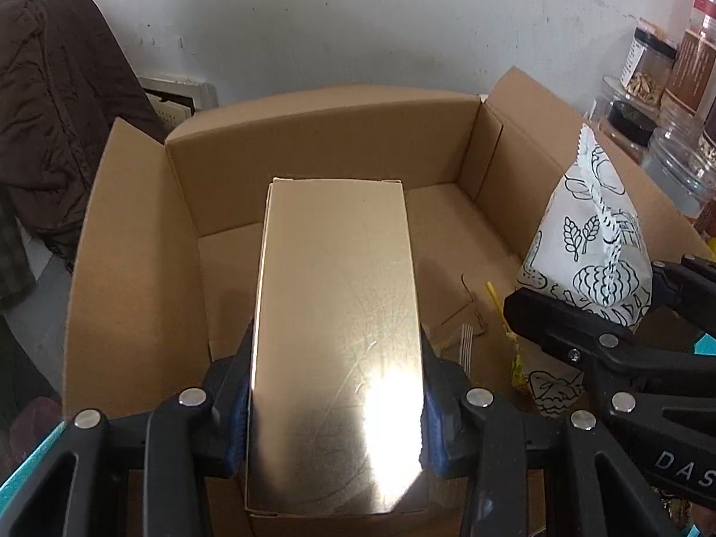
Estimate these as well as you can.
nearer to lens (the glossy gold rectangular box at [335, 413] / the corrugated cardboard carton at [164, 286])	The glossy gold rectangular box
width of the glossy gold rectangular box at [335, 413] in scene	44 mm
